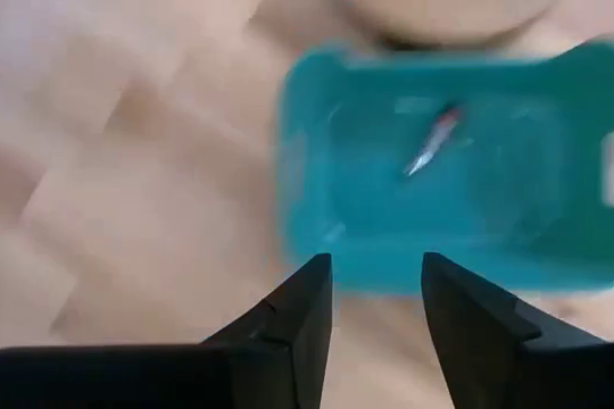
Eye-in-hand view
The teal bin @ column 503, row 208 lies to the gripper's right.
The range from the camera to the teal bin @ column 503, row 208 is 0.205 meters.
